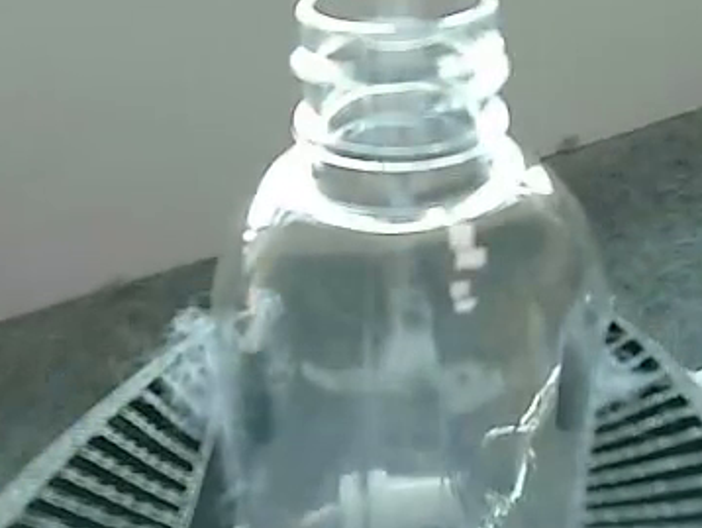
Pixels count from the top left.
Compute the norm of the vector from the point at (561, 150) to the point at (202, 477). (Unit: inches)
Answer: 16.9 in
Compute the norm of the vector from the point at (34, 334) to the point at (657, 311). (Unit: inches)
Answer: 11.6 in
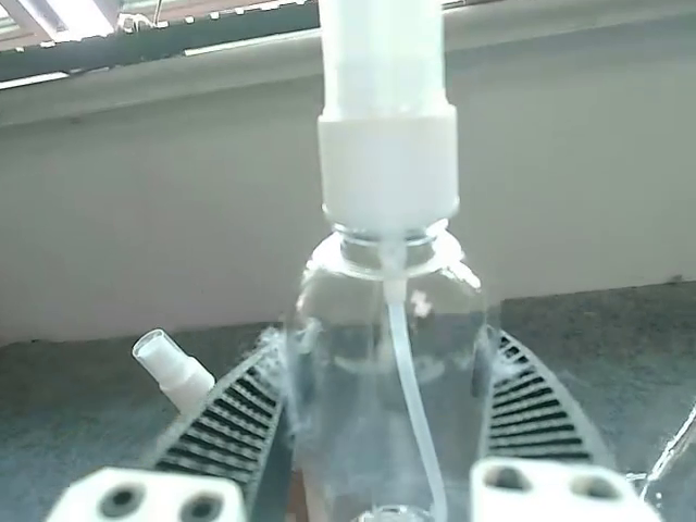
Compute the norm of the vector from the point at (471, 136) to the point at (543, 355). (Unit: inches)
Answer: 7.3 in
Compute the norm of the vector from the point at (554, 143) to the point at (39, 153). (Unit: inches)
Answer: 17.2 in
